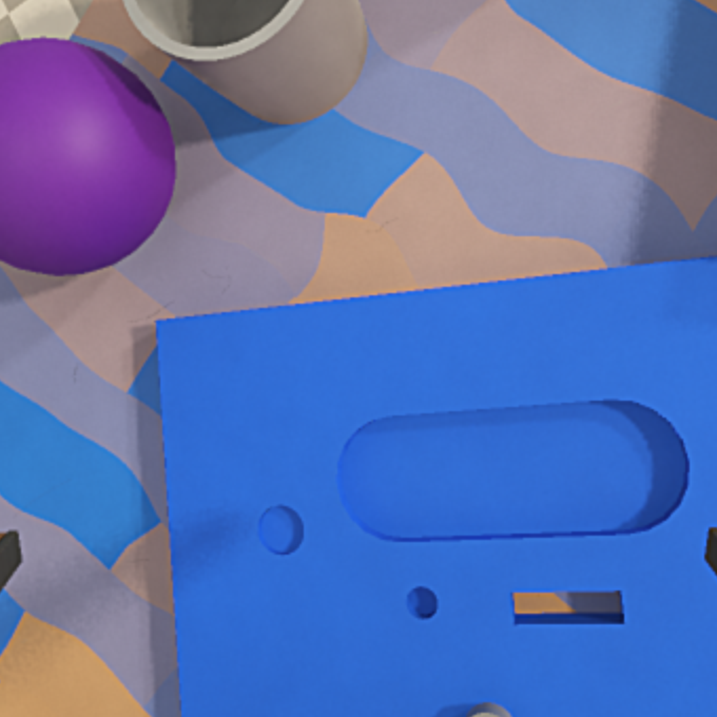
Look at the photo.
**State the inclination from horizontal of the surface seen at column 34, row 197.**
37 deg.

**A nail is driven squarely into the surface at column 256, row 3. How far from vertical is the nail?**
0 deg.

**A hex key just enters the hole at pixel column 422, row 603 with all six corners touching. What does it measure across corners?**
9 millimeters.

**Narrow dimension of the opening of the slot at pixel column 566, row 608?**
8 millimeters.

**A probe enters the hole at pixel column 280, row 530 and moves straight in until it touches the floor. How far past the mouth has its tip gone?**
3 millimeters.

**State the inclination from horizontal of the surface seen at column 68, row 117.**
38 deg.

